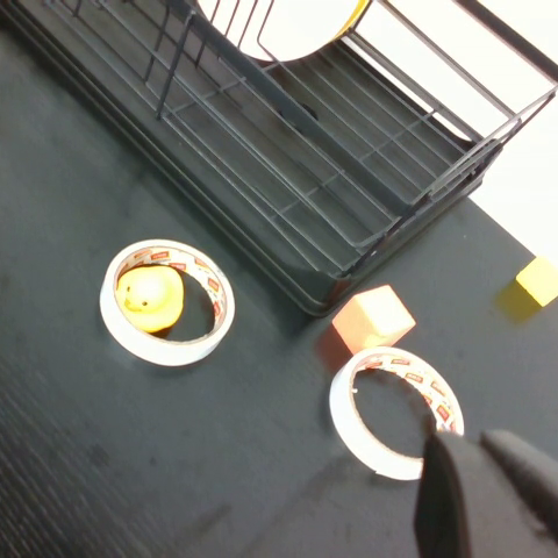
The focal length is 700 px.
Q: Please state which is smaller in reality, the tape roll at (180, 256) or the orange cube at (374, 319).
A: The orange cube
Q: Imagine sliding the yellow cube at (539, 278) to where the orange cube at (374, 319) is: how far left/right, up/down and forward/back does it go, by the camera's axes?
A: Left by 17.4 centimeters, down by 3.2 centimeters, back by 11.7 centimeters
Q: To put the tape roll where the orange cube at (374, 319) is, should it go right or left in the photo?
A: Right
